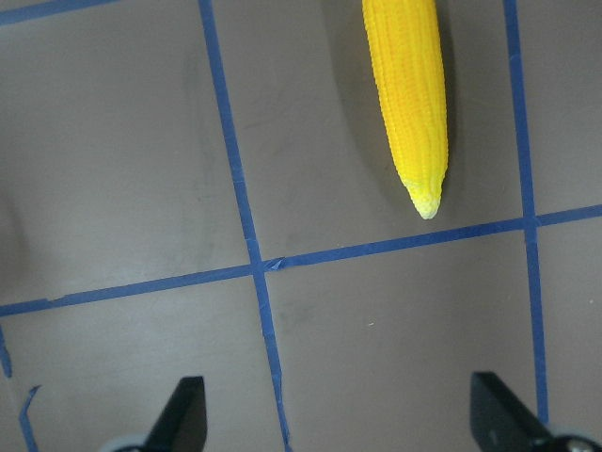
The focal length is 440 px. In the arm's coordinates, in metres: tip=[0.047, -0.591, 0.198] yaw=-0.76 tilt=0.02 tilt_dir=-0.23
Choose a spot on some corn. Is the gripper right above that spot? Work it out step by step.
Corn: pixel (402, 30)
Spot straight below the gripper: (314, 268)
Error right in the image ≈ 0.063 m
Error up in the image ≈ 0.181 m
Image right, in the arm's axes = (cos(yaw), sin(yaw)) = (cos(-0.76), sin(-0.76)) = (0.725, -0.689)
Image up, in the arm's axes = (-sin(yaw), cos(yaw)) = (0.689, 0.725)
Move = error right × image right + error up × image up = 0.063 × (0.725, -0.689) + 0.181 × (0.689, 0.725) = (0.170, 0.088) m
Target = tip + move = (0.047, -0.591) + (0.170, 0.088) = (0.217, -0.503) m
Distance to move = √(0.170² + 0.088²) = 0.191 m
Lined up (within 0.02 m)? 0.191 ≥ 0.02, so no
